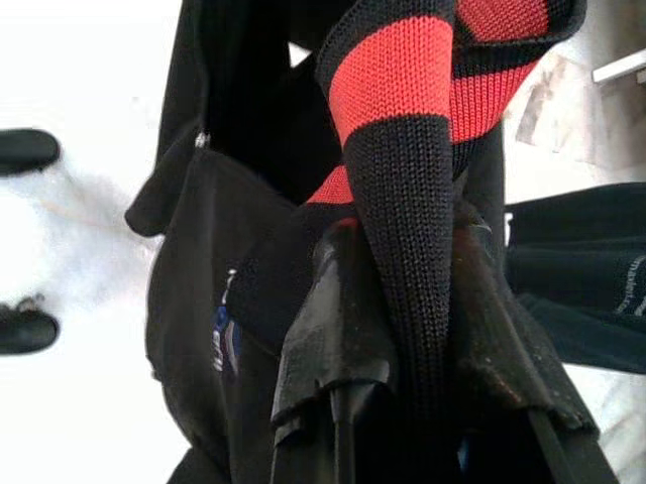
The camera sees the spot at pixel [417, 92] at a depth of 6.7 cm.
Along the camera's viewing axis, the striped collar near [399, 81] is 6.8 cm out.
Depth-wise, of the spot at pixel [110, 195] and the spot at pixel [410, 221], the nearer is the spot at pixel [410, 221].
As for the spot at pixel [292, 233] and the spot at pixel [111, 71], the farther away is the spot at pixel [111, 71].
